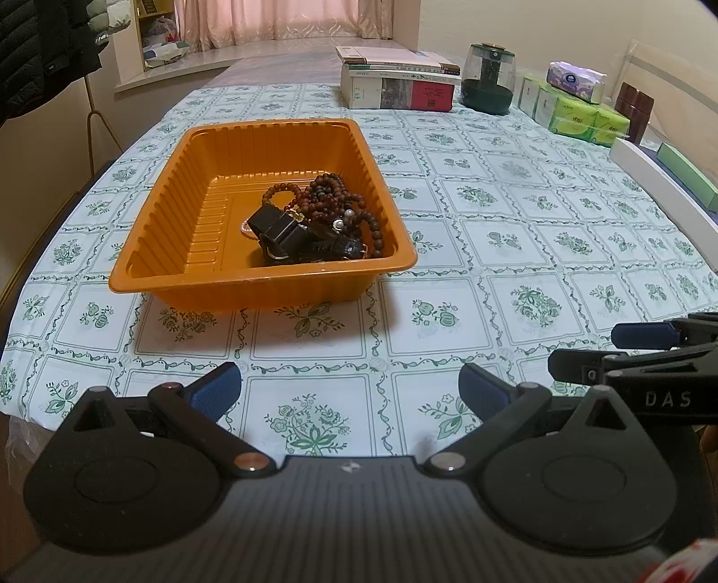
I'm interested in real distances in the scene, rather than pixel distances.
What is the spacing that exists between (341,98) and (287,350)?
1.936ft

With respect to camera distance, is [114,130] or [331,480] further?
[114,130]

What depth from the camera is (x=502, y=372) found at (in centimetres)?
21.8

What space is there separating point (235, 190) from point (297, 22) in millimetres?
1940

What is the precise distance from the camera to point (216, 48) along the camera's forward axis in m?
1.585

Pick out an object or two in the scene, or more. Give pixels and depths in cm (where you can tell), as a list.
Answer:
- dark glass jar (489, 76)
- orange ribbed plastic tray (180, 242): 27.3 cm

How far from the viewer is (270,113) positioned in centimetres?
55.2

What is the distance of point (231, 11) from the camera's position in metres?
1.431

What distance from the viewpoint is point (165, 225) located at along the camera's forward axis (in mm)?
251

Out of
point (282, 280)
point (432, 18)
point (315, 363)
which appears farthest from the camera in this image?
point (432, 18)

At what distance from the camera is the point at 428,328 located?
0.244 meters

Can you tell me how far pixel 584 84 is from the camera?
527 millimetres

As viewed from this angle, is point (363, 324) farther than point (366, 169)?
No

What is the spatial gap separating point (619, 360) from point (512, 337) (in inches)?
5.02

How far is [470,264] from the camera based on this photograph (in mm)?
292

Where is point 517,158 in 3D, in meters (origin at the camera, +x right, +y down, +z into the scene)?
(0.266, -0.199, 0.457)

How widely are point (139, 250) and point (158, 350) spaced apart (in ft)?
0.251

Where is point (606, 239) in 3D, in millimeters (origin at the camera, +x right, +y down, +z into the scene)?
(322, -55, 327)
